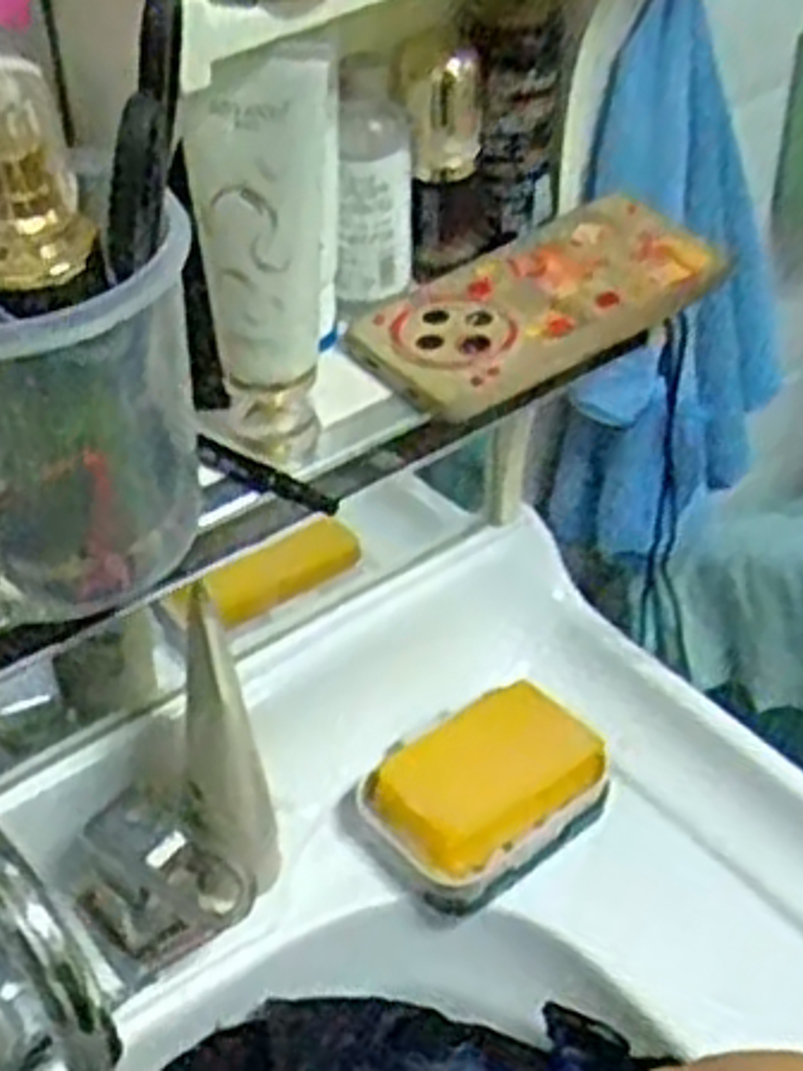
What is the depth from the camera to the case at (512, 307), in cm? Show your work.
Edges: (382, 381), (690, 234)
Physical span across the view ≈ 15.0 cm
Span in the image = √((690 - 382)² + (381 - 234)²) = 341 px
Focal length ≈ 1490 px
Depth = focal length × physical span / span in the image = 1490 × 15.0 / 341 = 65.5 cm
